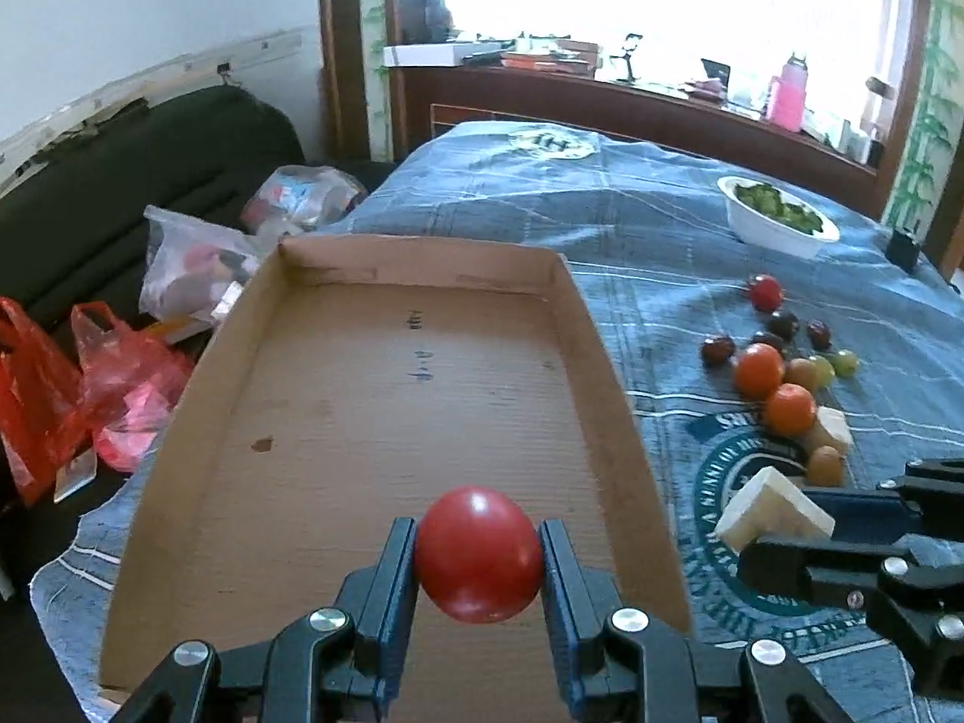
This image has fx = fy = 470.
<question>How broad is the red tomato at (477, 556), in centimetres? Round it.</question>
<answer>3cm</answer>
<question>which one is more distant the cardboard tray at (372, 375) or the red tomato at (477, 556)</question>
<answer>the cardboard tray</answer>
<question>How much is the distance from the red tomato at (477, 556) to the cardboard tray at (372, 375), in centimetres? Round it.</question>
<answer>18cm</answer>
